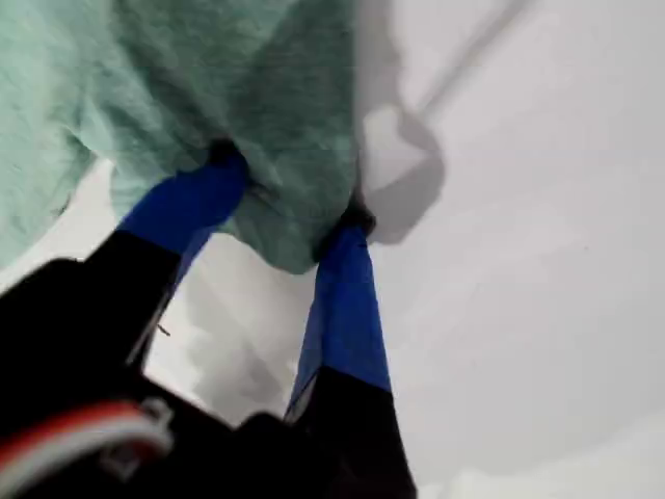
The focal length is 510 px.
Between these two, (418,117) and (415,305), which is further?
(415,305)

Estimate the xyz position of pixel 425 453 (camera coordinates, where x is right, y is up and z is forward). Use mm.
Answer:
(51, -109, 274)

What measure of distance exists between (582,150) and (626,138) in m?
0.010

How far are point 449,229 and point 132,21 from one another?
4.31 inches

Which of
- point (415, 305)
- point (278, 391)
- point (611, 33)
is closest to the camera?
point (611, 33)

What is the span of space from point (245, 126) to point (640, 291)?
13.8 cm

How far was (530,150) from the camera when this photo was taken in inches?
5.62

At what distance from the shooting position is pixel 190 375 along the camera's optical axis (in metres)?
0.278

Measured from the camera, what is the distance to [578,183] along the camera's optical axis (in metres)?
0.147

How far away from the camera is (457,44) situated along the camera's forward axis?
0.127 m

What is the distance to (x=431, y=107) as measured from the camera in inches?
5.51

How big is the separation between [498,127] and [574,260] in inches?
2.22

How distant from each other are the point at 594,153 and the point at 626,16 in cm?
3.6

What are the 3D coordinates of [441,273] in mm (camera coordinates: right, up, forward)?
(40, -9, 183)

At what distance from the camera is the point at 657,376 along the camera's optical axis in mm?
196

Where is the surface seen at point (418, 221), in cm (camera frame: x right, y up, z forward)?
(3.0, 0.9, 16.9)

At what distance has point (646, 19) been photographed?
0.115m

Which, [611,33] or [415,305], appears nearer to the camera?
[611,33]

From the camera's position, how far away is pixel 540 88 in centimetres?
13.0

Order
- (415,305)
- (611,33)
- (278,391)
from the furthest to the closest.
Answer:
(278,391), (415,305), (611,33)

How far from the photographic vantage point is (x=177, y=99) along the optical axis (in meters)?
0.139

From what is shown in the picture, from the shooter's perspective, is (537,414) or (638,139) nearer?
(638,139)

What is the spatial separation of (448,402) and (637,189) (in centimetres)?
13.2
